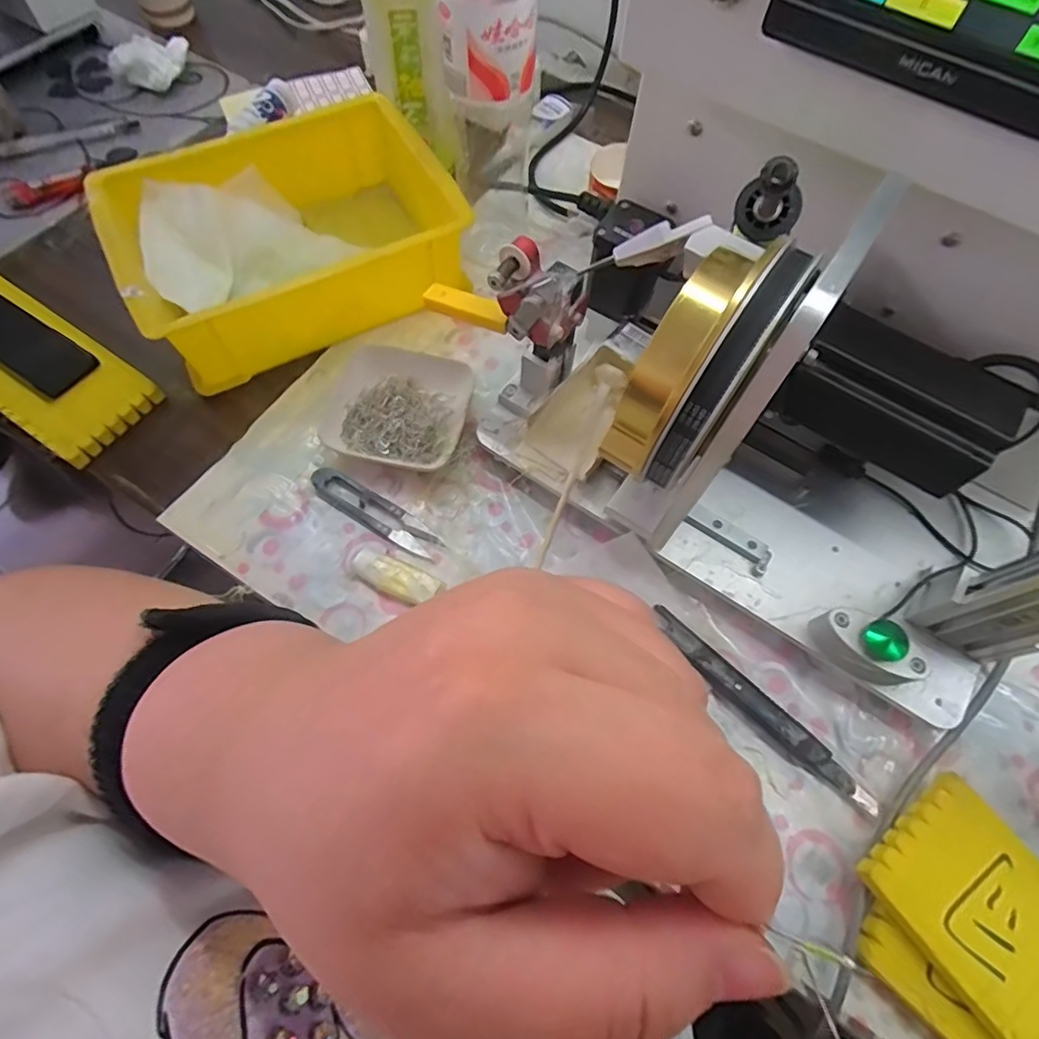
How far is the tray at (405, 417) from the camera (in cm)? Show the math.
Edge pixels: (330, 391), (465, 423)
True span across the view ≈ 10.2 cm
Span in the image = √((465 − 330)² + (423 − 391)²) = 139 px
Focal length ≈ 560 px
Distance = focal length × true span ÷ span in the image = 560 × 10.2 ÷ 139 = 41.1 cm
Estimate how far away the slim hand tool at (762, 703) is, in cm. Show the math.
Edge pixels: (653, 610), (878, 811)
True span across the view ≈ 18.3 cm
Span in the image = √((878 − 653)² + (811 − 610)²) = 302 px
Distance = focal length × true span ÷ span in the image = 560 × 18.3 ÷ 302 = 33.9 cm
